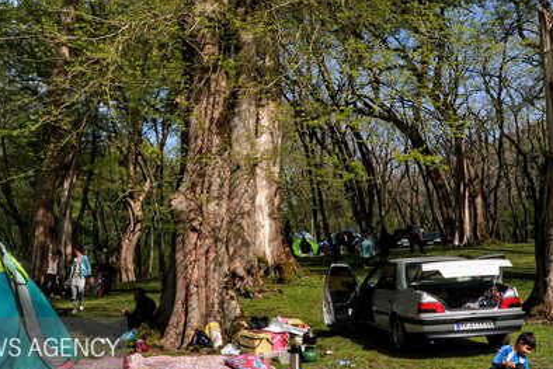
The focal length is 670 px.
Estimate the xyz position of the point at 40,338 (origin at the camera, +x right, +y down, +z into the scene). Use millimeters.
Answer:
(-3836, 2503, 10764)

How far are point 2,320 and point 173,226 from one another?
3327mm

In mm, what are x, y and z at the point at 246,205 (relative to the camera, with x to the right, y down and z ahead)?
(-911, 631, 20151)

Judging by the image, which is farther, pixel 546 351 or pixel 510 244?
pixel 510 244

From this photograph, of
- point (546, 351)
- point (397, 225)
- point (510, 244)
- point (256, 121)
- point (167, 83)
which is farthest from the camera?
point (397, 225)

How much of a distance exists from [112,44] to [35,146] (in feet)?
70.9

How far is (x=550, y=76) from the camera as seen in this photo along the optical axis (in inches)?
565

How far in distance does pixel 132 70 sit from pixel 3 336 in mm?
5096

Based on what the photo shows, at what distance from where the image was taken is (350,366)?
10977 mm

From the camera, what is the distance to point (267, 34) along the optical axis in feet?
40.7

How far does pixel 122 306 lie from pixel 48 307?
7.14 m

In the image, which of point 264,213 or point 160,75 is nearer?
point 160,75

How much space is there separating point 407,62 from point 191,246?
7222 millimetres

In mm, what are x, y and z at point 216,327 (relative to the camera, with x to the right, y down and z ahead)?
(-1076, 2576, 12064)

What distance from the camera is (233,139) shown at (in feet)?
45.1

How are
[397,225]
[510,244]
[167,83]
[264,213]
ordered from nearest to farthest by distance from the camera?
[167,83] → [264,213] → [510,244] → [397,225]

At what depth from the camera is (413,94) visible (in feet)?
45.6

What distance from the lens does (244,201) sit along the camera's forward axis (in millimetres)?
19821

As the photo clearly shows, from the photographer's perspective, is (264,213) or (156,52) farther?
(264,213)

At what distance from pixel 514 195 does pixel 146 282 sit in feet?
148

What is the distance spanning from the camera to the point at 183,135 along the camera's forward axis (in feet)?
46.6

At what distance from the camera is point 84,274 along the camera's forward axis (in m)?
17.7

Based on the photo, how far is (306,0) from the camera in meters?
12.1
